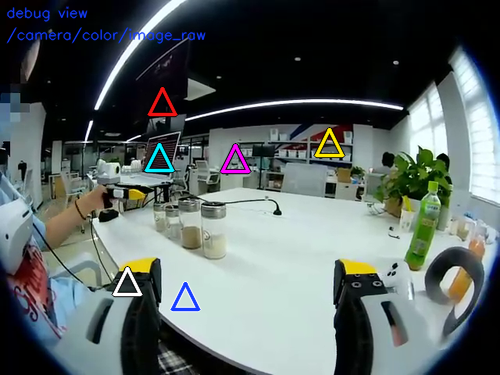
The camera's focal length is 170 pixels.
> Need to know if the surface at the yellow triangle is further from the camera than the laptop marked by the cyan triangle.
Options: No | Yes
Yes
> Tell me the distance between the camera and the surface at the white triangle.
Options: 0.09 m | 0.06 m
0.06 m
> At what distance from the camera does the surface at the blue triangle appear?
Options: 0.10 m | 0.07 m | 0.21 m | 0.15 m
0.21 m
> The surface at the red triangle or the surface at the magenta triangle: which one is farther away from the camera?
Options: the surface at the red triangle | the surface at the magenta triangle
the surface at the magenta triangle
